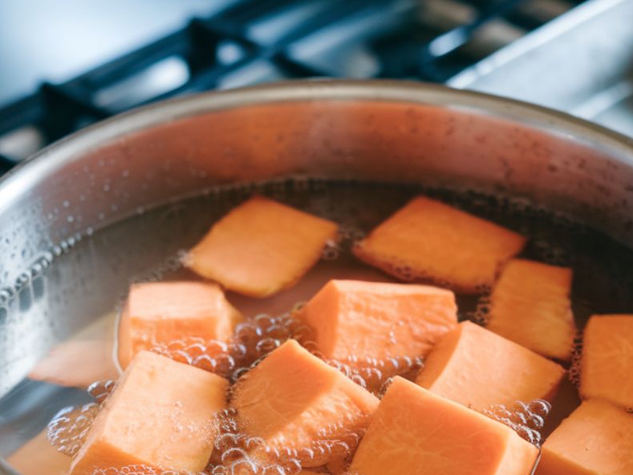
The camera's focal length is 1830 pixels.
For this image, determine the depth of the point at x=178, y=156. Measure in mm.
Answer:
Approximately 595 millimeters.
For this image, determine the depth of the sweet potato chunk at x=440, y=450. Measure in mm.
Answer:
Approximately 497 millimeters.
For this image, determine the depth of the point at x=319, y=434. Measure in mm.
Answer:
Approximately 514 millimeters.
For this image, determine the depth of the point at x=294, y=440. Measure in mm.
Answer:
Approximately 512 millimeters.
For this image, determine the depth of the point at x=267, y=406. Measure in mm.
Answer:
Approximately 522 millimeters.
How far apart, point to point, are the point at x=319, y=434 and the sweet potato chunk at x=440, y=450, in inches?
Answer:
Approximately 1.5 inches.
